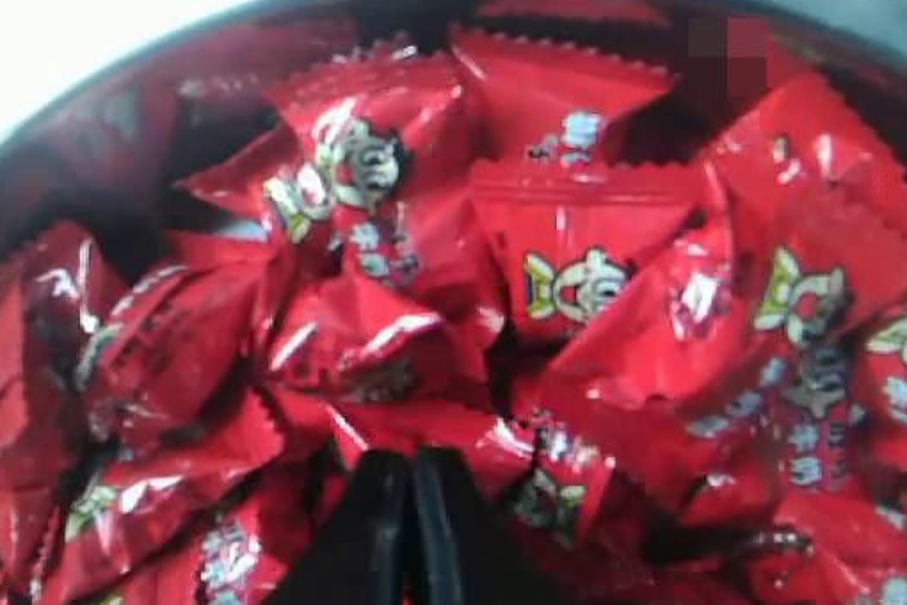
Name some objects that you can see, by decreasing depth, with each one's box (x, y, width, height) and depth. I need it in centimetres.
red wrapped candy: [75, 246, 194, 202], 12.9 cm
red wrapped candy: [176, 123, 158, 137], 12.8 cm
red wrapped candy: [329, 400, 206, 98], 12.6 cm
red wrapped candy: [265, 274, 221, 128], 12.3 cm
red wrapped candy: [759, 345, 105, 148], 12.0 cm
red wrapped candy: [269, 46, 204, 191], 11.9 cm
red wrapped candy: [454, 30, 220, 137], 11.9 cm
red wrapped candy: [470, 160, 232, 183], 11.7 cm

